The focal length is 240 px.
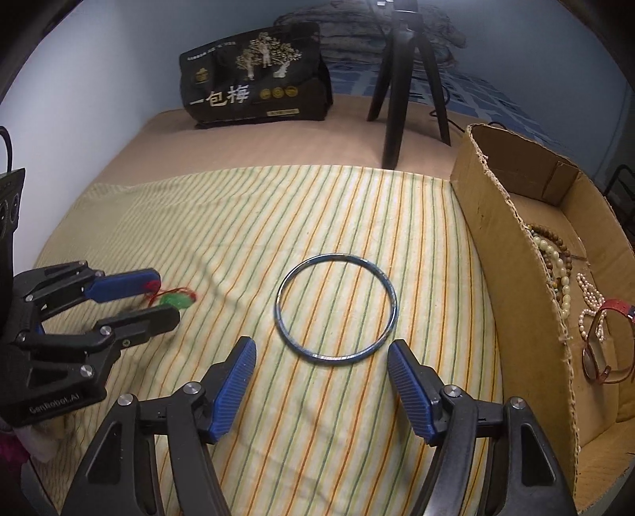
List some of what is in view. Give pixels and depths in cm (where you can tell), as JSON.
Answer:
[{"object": "red-strapped watch", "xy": [607, 349]}, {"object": "pendant", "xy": [176, 301]}, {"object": "thin metal bangle", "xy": [336, 309]}, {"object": "cardboard box", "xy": [512, 278], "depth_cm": 9.6}, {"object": "pearl strand", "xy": [591, 298]}]

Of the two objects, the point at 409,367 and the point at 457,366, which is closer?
the point at 409,367

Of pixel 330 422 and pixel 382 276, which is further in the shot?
pixel 382 276

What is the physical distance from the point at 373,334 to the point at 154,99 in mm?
688

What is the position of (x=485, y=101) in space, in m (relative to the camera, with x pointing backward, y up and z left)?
(-0.448, 0.508, -0.483)

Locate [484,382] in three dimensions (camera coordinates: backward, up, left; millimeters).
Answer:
(-103, -59, -92)

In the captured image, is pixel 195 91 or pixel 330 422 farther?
pixel 195 91

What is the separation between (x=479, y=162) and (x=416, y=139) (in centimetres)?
17.3

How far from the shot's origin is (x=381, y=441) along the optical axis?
0.097m

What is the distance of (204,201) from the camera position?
0.665ft

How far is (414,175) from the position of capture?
19.7 centimetres

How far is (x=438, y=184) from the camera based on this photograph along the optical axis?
193mm

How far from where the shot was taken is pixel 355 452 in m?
0.095

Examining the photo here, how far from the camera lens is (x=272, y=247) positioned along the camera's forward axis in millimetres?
165

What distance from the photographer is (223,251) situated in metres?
0.168

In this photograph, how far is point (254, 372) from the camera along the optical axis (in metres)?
0.120

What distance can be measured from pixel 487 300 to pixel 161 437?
8.63 inches

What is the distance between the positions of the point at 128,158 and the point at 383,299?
501mm
